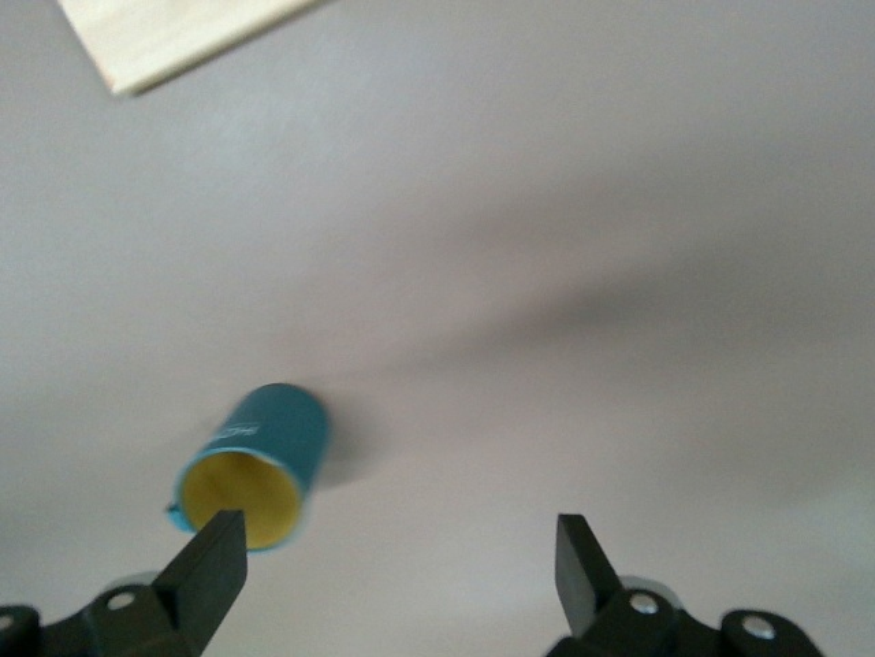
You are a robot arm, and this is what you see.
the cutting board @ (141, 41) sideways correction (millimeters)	172 left
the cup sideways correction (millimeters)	87 left
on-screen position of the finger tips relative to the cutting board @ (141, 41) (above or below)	below
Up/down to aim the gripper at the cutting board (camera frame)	up
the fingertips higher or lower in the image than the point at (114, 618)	higher
